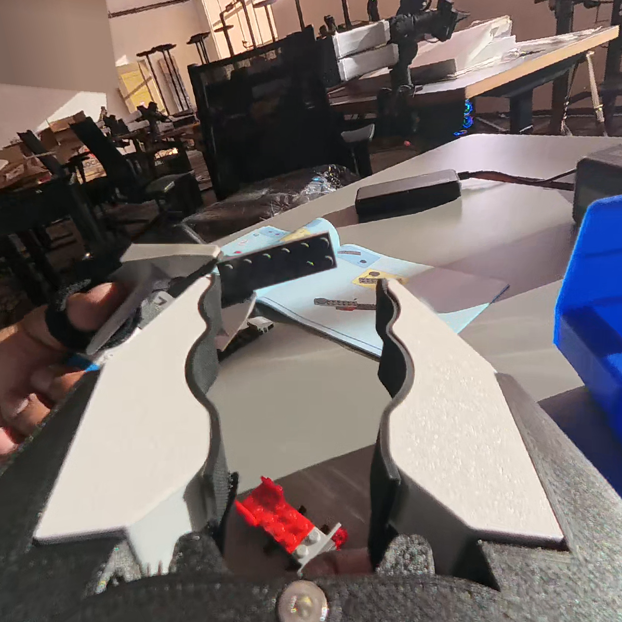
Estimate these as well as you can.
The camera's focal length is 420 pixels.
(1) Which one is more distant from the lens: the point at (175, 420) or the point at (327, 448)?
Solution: The point at (327, 448).
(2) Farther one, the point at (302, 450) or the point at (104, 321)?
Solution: The point at (302, 450).
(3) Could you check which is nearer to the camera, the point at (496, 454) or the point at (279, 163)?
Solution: The point at (496, 454).
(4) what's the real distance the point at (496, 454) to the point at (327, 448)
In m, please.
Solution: 0.178 meters.
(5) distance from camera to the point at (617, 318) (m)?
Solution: 0.218 meters.
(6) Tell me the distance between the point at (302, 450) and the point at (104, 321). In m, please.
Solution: 0.131 meters.
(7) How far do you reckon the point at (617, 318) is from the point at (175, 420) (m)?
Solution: 0.231 meters.
